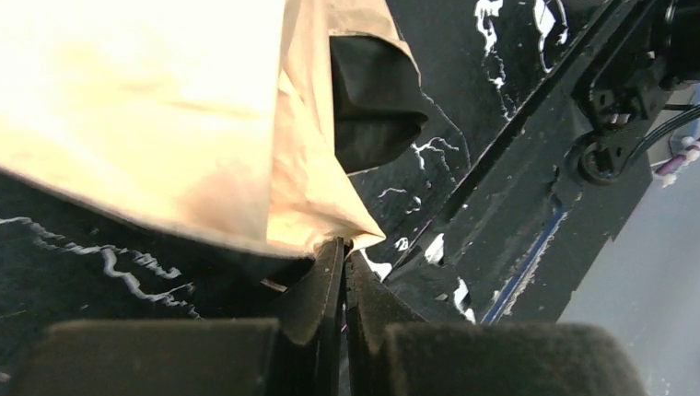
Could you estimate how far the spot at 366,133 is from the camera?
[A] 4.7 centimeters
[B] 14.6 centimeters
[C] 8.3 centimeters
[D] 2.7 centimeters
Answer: [B] 14.6 centimeters
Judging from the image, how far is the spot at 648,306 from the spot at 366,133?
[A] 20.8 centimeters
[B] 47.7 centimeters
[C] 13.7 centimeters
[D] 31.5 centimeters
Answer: [D] 31.5 centimeters
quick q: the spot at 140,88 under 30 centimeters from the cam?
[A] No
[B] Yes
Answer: [B] Yes
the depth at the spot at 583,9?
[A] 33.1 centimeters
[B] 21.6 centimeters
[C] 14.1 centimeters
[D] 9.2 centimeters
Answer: [B] 21.6 centimeters
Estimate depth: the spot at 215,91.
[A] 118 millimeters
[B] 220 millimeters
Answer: [A] 118 millimeters
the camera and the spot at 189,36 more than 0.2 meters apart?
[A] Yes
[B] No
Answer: [B] No
